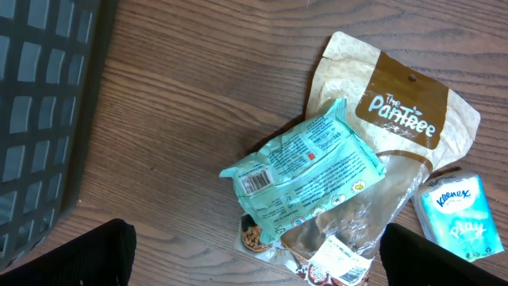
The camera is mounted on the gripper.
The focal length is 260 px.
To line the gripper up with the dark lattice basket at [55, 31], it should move 14.3 centimeters left and 6.4 centimeters up.
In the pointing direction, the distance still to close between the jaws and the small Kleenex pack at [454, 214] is 10.2 centimeters.
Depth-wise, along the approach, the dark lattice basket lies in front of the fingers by 12.9 centimeters.
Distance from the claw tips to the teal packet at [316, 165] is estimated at 13.0 centimeters.
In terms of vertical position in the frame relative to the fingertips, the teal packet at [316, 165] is further up.
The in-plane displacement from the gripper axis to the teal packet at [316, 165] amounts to 5.1 centimeters right and 3.8 centimeters down.
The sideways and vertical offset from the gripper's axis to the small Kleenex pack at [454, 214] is 17.4 centimeters right and 8.0 centimeters down.
